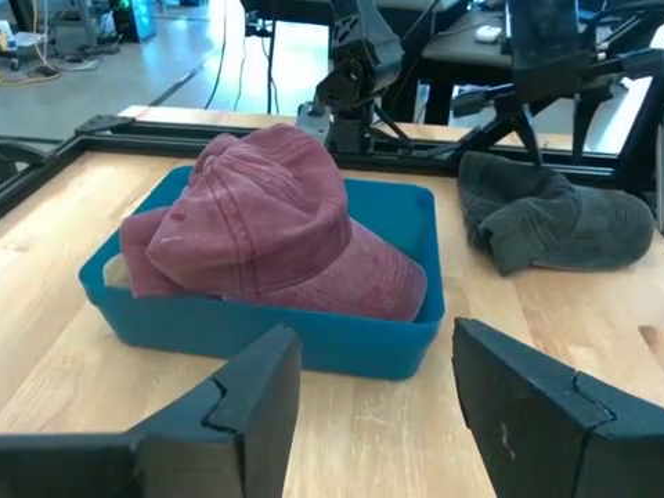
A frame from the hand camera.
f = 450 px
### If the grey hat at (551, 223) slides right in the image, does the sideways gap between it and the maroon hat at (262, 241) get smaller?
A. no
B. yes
A

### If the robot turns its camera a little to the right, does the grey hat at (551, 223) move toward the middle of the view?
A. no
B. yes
B

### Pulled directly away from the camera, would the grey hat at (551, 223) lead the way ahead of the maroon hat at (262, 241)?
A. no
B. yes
B

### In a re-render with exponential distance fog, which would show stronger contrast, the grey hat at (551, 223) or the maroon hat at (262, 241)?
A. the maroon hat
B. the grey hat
A

